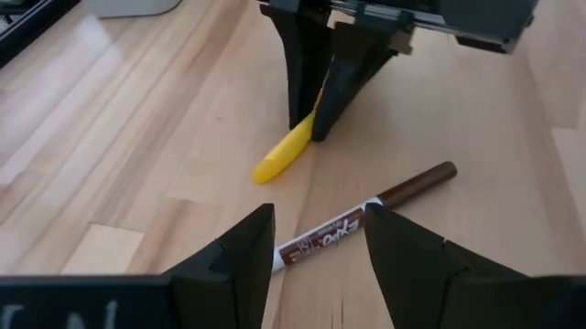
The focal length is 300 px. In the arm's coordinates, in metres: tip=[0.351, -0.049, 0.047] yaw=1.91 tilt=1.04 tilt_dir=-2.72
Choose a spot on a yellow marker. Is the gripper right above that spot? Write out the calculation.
Yellow marker: pixel (281, 156)
Going straight down, the gripper lands at: (330, 270)
Offset right in the picture: about -0.025 m
Offset up in the picture: about 0.069 m
Picture right, in the arm's axes = (cos(yaw), sin(yaw)) = (cos(1.91), sin(1.91)) = (-0.333, 0.943)
Picture up, in the arm's axes = (-sin(yaw), cos(yaw)) = (-0.943, -0.333)
Move = offset right * picture right + offset up * picture up = -0.025 * (-0.333, 0.943) + 0.069 * (-0.943, -0.333) = (-0.057, -0.047) m
Target = tip + move = (0.351, -0.049) + (-0.057, -0.047) = (0.294, -0.096) m
Distance to move = sqrt((-0.057)^2 + (-0.047)^2) = 0.074 m
Lined up (within 0.02 m)? 0.074 >= 0.02, so no
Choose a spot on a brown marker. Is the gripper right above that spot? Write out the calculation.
Brown marker: pixel (344, 225)
Going straight down, the gripper lands at: (330, 270)
Offset right in the picture: about 0.010 m
Offset up in the picture: about 0.021 m
Picture right, in the arm's axes = (cos(yaw), sin(yaw)) = (cos(1.91), sin(1.91)) = (-0.333, 0.943)
Picture up, in the arm's axes = (-sin(yaw), cos(yaw)) = (-0.943, -0.333)
Move = offset right * picture right + offset up * picture up = 0.010 * (-0.333, 0.943) + 0.021 * (-0.943, -0.333) = (-0.023, 0.002) m
Target = tip + move = (0.351, -0.049) + (-0.023, 0.002) = (0.328, -0.047) m
Distance to move = sqrt((-0.023)^2 + 0.002^2) = 0.023 m
Lined up (within 0.02 m)? 0.023 >= 0.02, so no
